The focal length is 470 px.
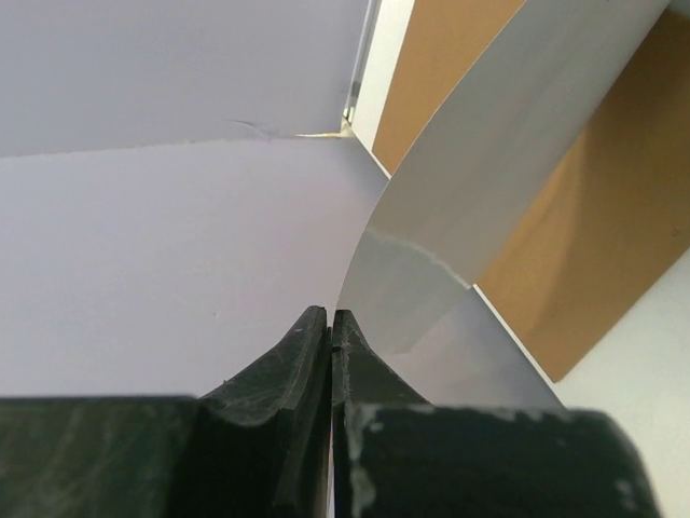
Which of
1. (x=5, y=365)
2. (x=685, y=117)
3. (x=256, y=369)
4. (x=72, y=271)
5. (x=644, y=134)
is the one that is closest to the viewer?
(x=256, y=369)

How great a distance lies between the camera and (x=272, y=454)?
0.171 ft

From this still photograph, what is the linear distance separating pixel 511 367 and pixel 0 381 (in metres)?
0.501

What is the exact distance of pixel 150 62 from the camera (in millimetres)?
588

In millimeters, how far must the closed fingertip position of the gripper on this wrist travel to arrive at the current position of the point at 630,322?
328

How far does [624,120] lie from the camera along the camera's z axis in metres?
0.352

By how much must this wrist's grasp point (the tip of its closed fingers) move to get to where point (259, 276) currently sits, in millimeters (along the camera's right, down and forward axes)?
(-95, 2, 392)

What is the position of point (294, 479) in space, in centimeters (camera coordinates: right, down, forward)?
(-0.8, 3.3, 7.0)

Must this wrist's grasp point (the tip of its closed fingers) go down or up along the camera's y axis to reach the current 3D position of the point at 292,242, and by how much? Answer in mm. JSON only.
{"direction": "up", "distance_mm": 40}

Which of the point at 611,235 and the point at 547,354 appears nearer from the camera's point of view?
the point at 611,235

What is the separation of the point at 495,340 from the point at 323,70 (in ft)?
1.510

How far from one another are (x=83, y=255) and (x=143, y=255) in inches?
2.42

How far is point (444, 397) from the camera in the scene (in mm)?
482

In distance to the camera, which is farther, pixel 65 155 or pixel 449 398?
pixel 65 155

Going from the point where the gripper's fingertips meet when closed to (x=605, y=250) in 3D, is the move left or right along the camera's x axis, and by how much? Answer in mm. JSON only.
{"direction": "right", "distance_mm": 220}

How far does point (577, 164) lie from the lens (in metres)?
0.393

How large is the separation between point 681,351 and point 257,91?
1.960ft

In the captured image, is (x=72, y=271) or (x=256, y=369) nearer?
(x=256, y=369)

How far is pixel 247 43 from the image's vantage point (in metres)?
0.627

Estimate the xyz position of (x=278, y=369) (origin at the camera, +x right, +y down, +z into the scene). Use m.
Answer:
(-0.013, 0.022, 0.092)

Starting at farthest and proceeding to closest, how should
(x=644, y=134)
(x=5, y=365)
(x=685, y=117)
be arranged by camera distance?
(x=5, y=365)
(x=644, y=134)
(x=685, y=117)

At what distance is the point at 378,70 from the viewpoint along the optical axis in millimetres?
646

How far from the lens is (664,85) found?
0.322m

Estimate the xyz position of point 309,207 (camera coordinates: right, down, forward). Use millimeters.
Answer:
(-48, -71, 649)

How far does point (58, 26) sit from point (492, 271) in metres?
0.553

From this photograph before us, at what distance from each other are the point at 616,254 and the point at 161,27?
0.556m

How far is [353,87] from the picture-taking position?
73.4 centimetres
